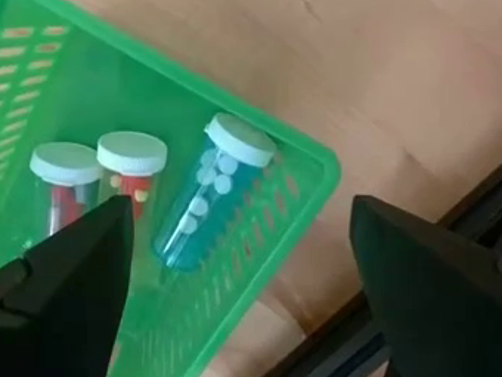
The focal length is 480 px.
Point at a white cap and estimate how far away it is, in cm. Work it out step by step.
Pixel: (242, 142)
Edge pixels: (208, 122), (270, 157)
Size in the image = √((270 − 208)² + (157 − 122)²) = 71 px
Physical size ≈ 2.6 cm
Depth = focal length × physical size ÷ size in the image = 480 × 2.6 ÷ 71 = 17.6 cm
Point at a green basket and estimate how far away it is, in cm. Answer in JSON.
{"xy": [59, 80], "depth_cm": 19.2}
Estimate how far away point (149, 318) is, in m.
0.223
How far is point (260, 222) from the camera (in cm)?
16.7
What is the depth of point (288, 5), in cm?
18.0
